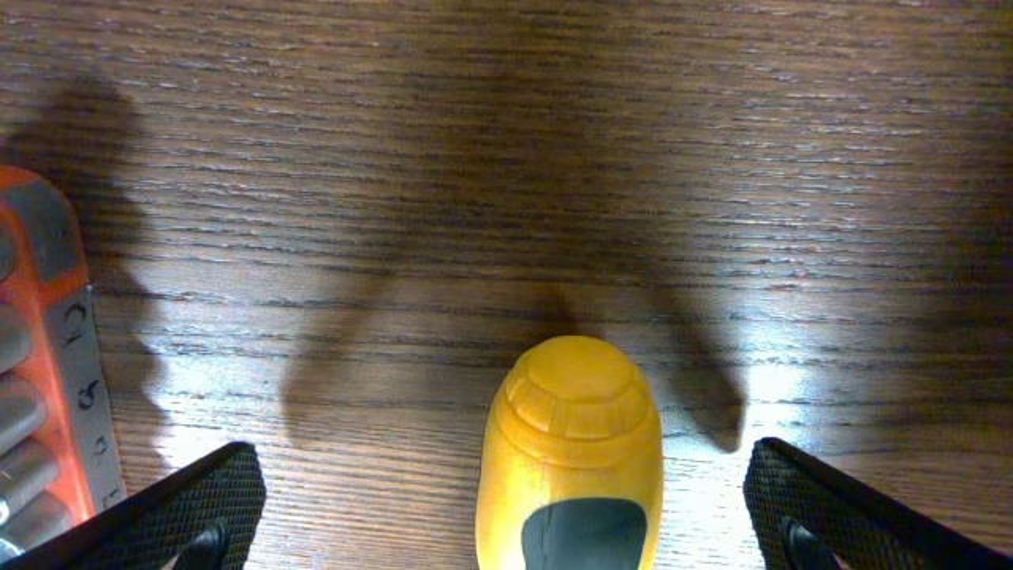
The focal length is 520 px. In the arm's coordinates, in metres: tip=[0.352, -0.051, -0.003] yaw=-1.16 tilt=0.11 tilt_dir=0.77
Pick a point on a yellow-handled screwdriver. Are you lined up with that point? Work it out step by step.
Yellow-handled screwdriver: at (570, 461)
Where the gripper would land: (503, 467)
Offset right in the picture ≈ 0.009 m
Offset up in the picture ≈ 0.019 m
Picture right, in the arm's axes = (cos(yaw), sin(yaw)) = (cos(-1.16), sin(-1.16)) = (0.399, -0.917)
Picture up, in the arm's axes = (-sin(yaw), cos(yaw)) = (0.917, 0.399)
Move = offset right × picture right + offset up × picture up = 0.009 × (0.399, -0.917) + 0.019 × (0.917, 0.399) = (0.021, -0.001) m
New position = tip + move = (0.352, -0.051) + (0.021, -0.001) = (0.373, -0.052) m
Length of the move = √(0.021² + (-0.001)²) = 0.021 m
Lined up (within 0.02 m)? 0.021 ≥ 0.02, so no
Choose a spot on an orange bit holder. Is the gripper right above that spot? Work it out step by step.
Orange bit holder: at (40, 364)
Where the gripper would land: (503, 467)
Offset right in the picture ≈ -0.078 m
Offset up in the picture ≈ 0.022 m
Picture right, in the arm's axes = (cos(yaw), sin(yaw)) = (cos(-1.16), sin(-1.16)) = (0.399, -0.917)
Picture up, in the arm's axes = (-sin(yaw), cos(yaw)) = (0.917, 0.399)
Move = offset right × picture right + offset up × picture up = -0.078 × (0.399, -0.917) + 0.022 × (0.917, 0.399) = (-0.011, 0.080) m
New position = tip + move = (0.352, -0.051) + (-0.011, 0.080) = (0.341, 0.029) m
Length of the move = √((-0.011)² + 0.080²) = 0.081 m
Lined up (within 0.02 m)? 0.081 ≥ 0.02, so no
